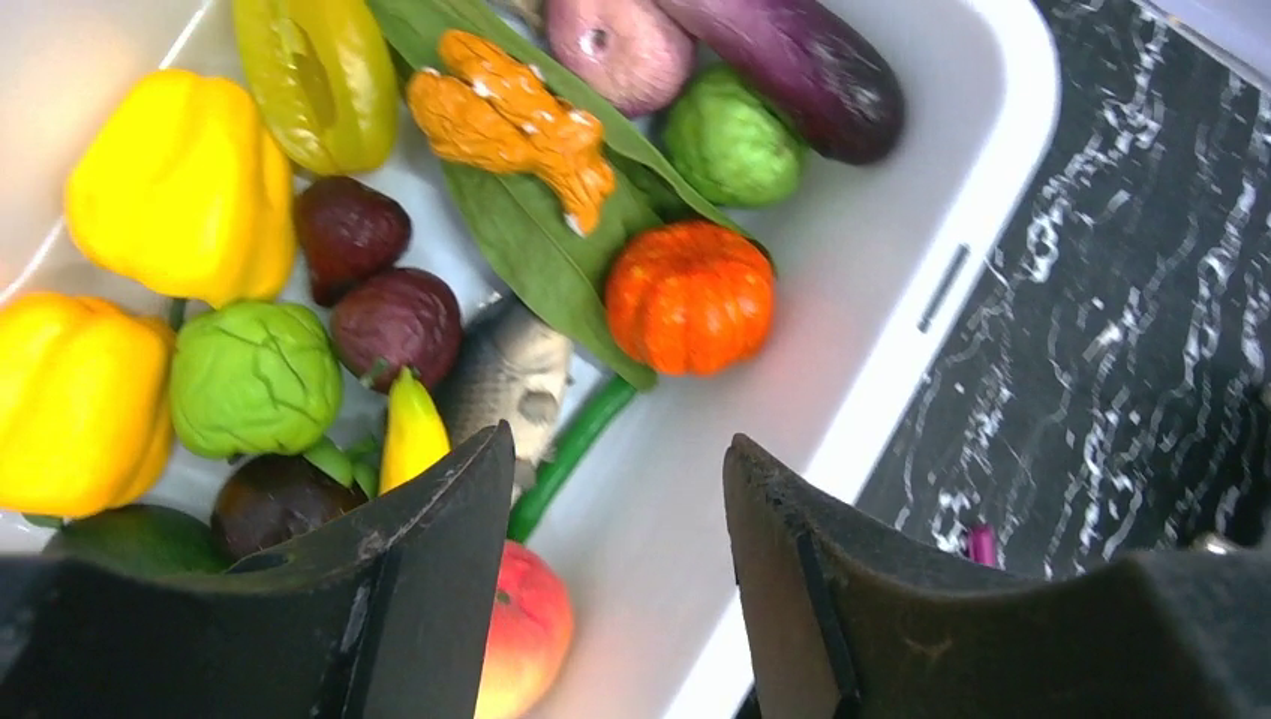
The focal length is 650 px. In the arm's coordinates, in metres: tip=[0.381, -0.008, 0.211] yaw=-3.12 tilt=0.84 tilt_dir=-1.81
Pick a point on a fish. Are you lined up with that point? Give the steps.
Fish: pixel (505, 382)
Going straight down, the gripper lands at: (529, 384)
Error right in the image ≈ -0.011 m
Error up in the image ≈ 0.001 m
Image right, in the arm's axes = (cos(yaw), sin(yaw)) = (cos(-3.12), sin(-3.12)) = (-1.000, -0.022)
Image up, in the arm's axes = (-sin(yaw), cos(yaw)) = (0.022, -1.000)
Move = error right × image right + error up × image up = -0.011 × (-1.000, -0.022) + 0.001 × (0.022, -1.000) = (0.011, -0.001) m
New position = tip + move = (0.381, -0.008) + (0.011, -0.001) = (0.392, -0.009) m
Distance to move = √(0.011² + (-0.001)²) = 0.011 m
Lined up (within 0.02 m)? 0.011 < 0.02, so yes
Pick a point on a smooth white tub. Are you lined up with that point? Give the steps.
Smooth white tub: pixel (867, 238)
Going straight down, the gripper lands at: (529, 384)
Error right in the image ≈ 0.131 m
Error up in the image ≈ 0.062 m
Image right, in the arm's axes = (cos(yaw), sin(yaw)) = (cos(-3.12), sin(-3.12)) = (-1.000, -0.022)
Image up, in the arm's axes = (-sin(yaw), cos(yaw)) = (0.022, -1.000)
Move = error right × image right + error up × image up = 0.131 × (-1.000, -0.022) + 0.062 × (0.022, -1.000) = (-0.130, -0.065) m
New position = tip + move = (0.381, -0.008) + (-0.130, -0.065) = (0.251, -0.073) m
Distance to move = √((-0.130)² + (-0.065)²) = 0.145 m
Lined up (within 0.02 m)? 0.145 ≥ 0.02, so no
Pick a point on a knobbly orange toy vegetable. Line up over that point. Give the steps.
Knobbly orange toy vegetable: pixel (690, 273)
Going straight down, the gripper lands at: (529, 384)
Error right in the image ≈ 0.062 m
Error up in the image ≈ 0.049 m
Image right, in the arm's axes = (cos(yaw), sin(yaw)) = (cos(-3.12), sin(-3.12)) = (-1.000, -0.022)
Image up, in the arm's axes = (-sin(yaw), cos(yaw)) = (0.022, -1.000)
Move = error right × image right + error up × image up = 0.062 × (-1.000, -0.022) + 0.049 × (0.022, -1.000) = (-0.061, -0.050) m
New position = tip + move = (0.381, -0.008) + (-0.061, -0.050) = (0.320, -0.058) m
Distance to move = √((-0.061)² + (-0.050)²) = 0.079 m
Lined up before the move (within 0.02 m)? 0.079 ≥ 0.02, so no
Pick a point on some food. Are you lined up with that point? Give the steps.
Food: pixel (179, 186)
Going straight down, the gripper lands at: (529, 384)
Error right in the image ≈ -0.132 m
Error up in the image ≈ 0.080 m
Image right, in the arm's axes = (cos(yaw), sin(yaw)) = (cos(-3.12), sin(-3.12)) = (-1.000, -0.022)
Image up, in the arm's axes = (-sin(yaw), cos(yaw)) = (0.022, -1.000)
Move = error right × image right + error up × image up = -0.132 × (-1.000, -0.022) + 0.080 × (0.022, -1.000) = (0.134, -0.077) m
New position = tip + move = (0.381, -0.008) + (0.134, -0.077) = (0.515, -0.085) m
Distance to move = √(0.134² + (-0.077)²) = 0.155 m
Lined up (within 0.02 m)? 0.155 ≥ 0.02, so no
